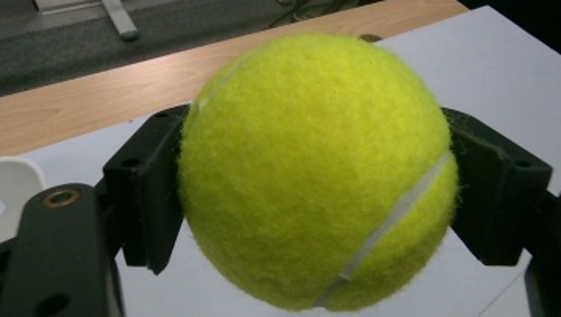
- camera depth of the held ball at pixel (314, 170): 6.9 centimetres
- point (105, 47) distance from viewpoint: 137.1 centimetres
- point (469, 174) compared to point (449, 21), nearer: point (469, 174)
- point (425, 32) z distance from camera: 48.9 centimetres
- greater camera distance (point (74, 64), point (525, 60)): point (74, 64)
- point (325, 125) observed depth: 7.0 centimetres
- Euclidean the held ball at pixel (314, 170)–point (74, 64): 149.8 centimetres
